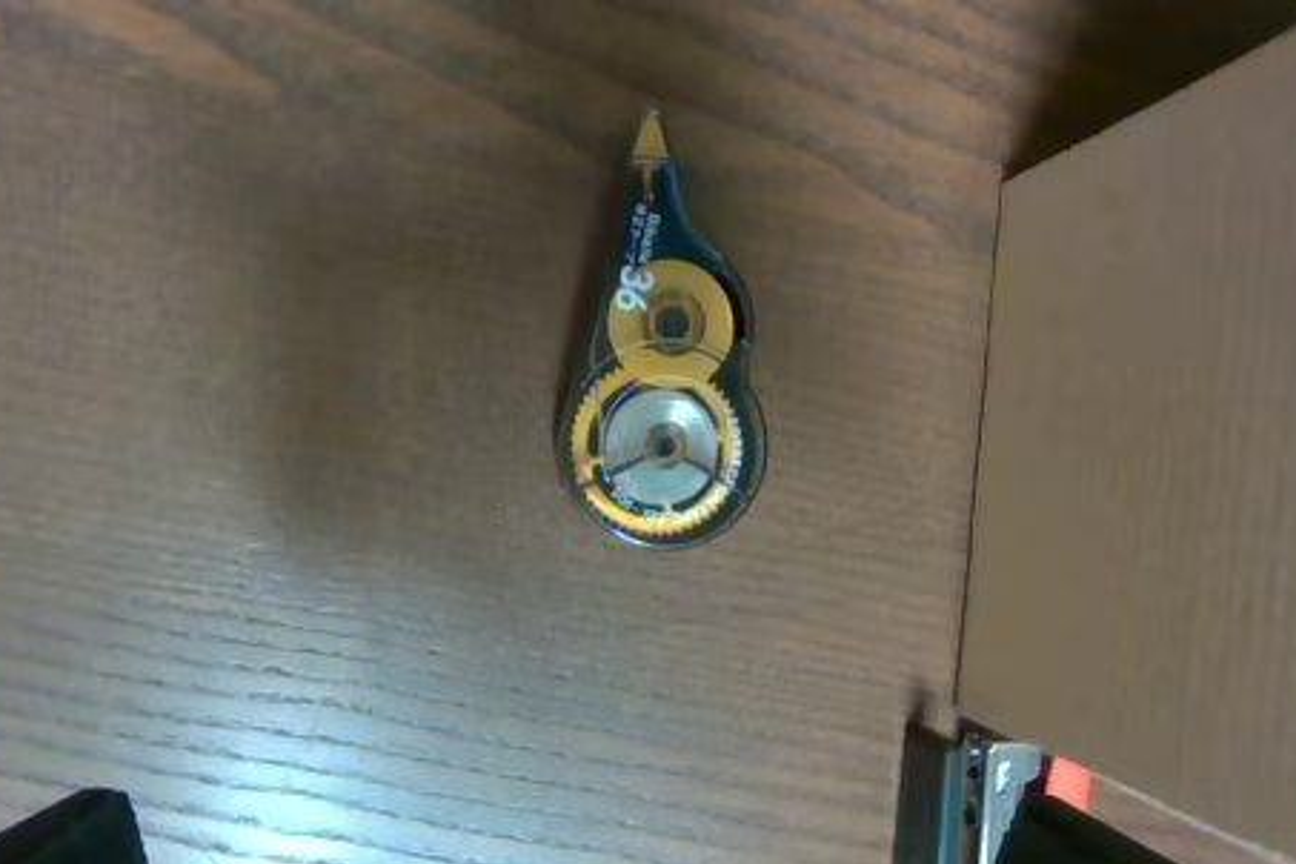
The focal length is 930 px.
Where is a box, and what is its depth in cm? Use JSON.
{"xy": [1188, 473], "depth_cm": 16.8}
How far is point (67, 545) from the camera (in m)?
0.199
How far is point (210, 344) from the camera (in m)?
0.202
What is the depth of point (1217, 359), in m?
0.166
